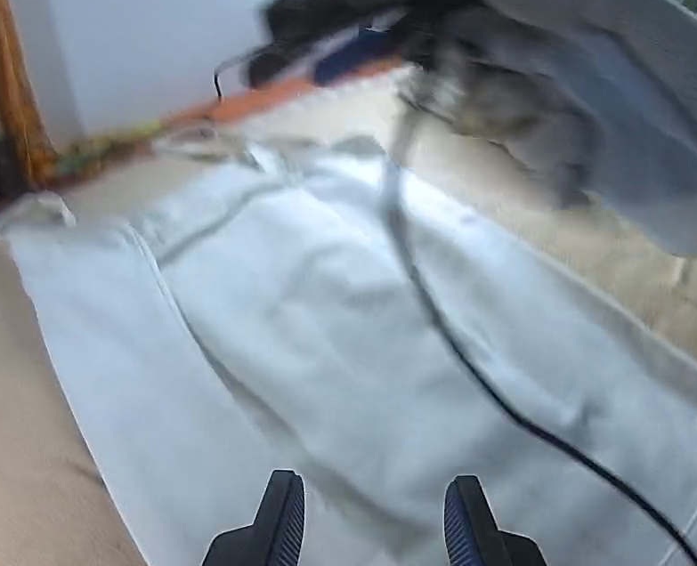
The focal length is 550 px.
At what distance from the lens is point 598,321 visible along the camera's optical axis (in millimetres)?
297

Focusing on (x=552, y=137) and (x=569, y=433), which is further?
(x=569, y=433)

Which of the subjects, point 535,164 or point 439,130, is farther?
point 439,130

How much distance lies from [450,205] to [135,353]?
23.2 centimetres

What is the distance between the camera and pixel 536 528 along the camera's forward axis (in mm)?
211

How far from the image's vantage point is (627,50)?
172mm

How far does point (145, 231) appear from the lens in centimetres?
38.7

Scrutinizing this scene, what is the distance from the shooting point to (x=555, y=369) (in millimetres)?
274

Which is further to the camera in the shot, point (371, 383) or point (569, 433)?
point (371, 383)

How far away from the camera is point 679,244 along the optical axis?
0.192 m

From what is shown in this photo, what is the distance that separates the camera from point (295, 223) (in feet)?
1.240

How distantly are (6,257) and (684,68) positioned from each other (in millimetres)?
458

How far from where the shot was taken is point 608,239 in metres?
0.371

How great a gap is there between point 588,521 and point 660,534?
0.037 meters

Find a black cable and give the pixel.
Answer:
(493,384)

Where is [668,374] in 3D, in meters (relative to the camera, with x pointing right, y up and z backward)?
(0.185, -0.049, -0.274)

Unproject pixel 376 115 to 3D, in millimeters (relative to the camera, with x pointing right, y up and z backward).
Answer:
(27, 168, -528)

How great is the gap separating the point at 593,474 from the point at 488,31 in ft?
0.661
